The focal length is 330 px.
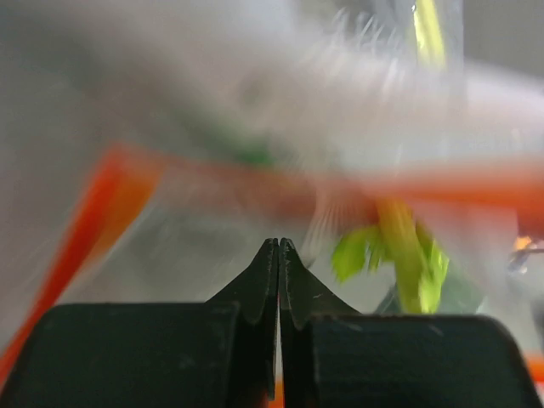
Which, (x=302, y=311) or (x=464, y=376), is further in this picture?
(x=302, y=311)

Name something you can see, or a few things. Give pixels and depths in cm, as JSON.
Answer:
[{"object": "celery-like stalk", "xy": [399, 246], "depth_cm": 16.7}]

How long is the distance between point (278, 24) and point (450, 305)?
1.028 feet

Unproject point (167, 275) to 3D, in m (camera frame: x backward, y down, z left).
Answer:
(-0.166, 0.036, 0.055)

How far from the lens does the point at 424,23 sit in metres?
0.220

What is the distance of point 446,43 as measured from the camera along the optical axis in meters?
0.236

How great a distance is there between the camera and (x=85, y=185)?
135 mm

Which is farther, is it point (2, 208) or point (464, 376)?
point (2, 208)

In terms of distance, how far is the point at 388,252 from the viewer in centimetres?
17.3

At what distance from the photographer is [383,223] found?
0.583 feet

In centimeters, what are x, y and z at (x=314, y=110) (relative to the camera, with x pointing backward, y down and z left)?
(-18.5, -5.3, -2.1)

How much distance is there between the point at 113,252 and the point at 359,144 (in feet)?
0.491

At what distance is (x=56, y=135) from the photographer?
0.408 ft

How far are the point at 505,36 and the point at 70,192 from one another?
13.19 inches

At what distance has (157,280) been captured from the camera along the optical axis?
16.4 centimetres

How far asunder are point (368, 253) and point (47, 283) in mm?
153

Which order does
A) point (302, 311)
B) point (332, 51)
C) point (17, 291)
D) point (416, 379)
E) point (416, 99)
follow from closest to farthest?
point (416, 379) → point (302, 311) → point (17, 291) → point (332, 51) → point (416, 99)

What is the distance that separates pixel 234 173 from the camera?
16.9 centimetres
